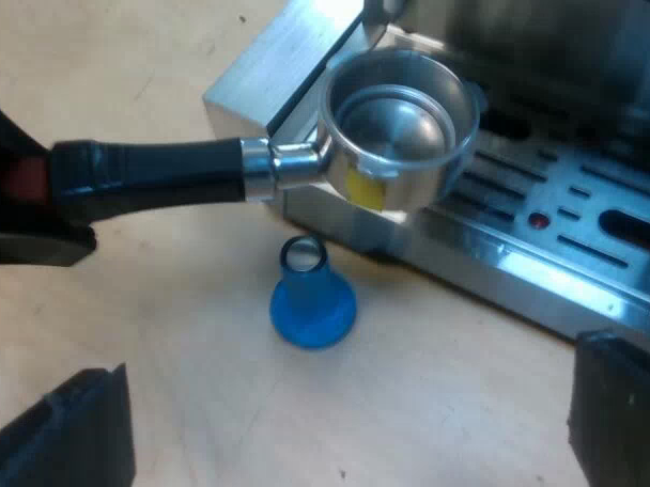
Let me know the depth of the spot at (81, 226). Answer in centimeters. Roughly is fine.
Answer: 26
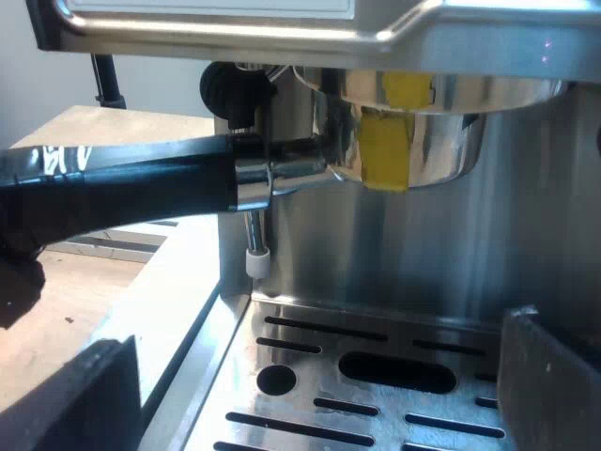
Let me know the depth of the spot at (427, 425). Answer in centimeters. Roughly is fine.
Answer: 25
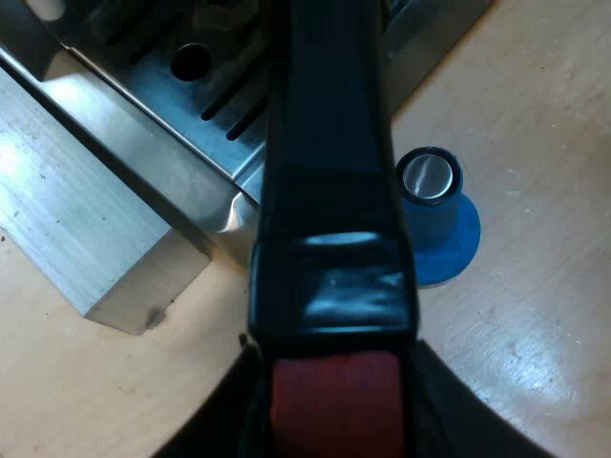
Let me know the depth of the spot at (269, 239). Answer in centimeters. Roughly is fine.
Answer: 9
